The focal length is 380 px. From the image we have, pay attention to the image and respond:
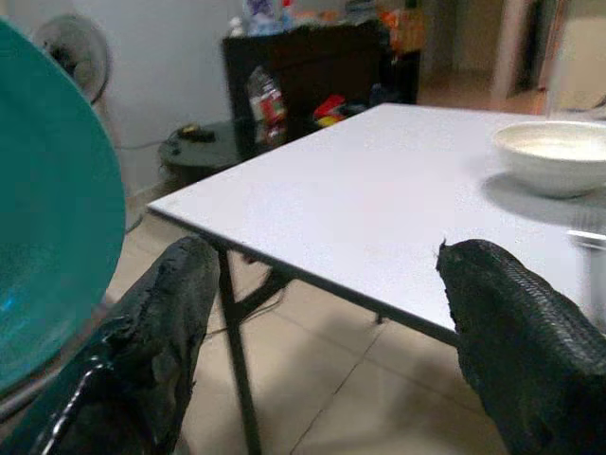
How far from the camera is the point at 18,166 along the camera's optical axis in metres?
0.243

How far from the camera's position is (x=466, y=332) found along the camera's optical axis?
0.289ft

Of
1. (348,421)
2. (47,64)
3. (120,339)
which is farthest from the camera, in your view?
(348,421)

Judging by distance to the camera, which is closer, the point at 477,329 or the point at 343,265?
the point at 477,329

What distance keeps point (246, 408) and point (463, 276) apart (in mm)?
800

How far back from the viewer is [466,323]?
88 millimetres

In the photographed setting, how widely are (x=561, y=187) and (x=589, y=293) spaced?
17.9 centimetres

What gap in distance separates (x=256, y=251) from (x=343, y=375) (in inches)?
26.06

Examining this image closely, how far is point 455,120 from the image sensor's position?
32.05 inches

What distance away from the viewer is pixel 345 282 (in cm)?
37.8

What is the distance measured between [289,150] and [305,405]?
1.991 feet

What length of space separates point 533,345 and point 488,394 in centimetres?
2.0

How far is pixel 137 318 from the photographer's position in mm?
64

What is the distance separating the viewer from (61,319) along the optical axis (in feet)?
0.845

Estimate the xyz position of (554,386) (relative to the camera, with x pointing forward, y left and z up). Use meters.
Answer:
(0.061, -0.040, -0.026)

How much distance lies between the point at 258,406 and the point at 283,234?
25.44 inches

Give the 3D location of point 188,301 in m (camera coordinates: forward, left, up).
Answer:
(0.079, 0.023, -0.016)

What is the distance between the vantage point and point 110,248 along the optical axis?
0.864 feet

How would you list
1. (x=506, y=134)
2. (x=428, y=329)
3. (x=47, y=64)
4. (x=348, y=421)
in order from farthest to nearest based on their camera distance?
(x=348, y=421) → (x=506, y=134) → (x=428, y=329) → (x=47, y=64)

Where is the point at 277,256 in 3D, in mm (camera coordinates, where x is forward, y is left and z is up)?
(434, 27, -38)

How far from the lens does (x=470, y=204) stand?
0.478m

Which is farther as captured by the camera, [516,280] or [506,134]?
[506,134]

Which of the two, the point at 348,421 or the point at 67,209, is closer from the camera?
the point at 67,209
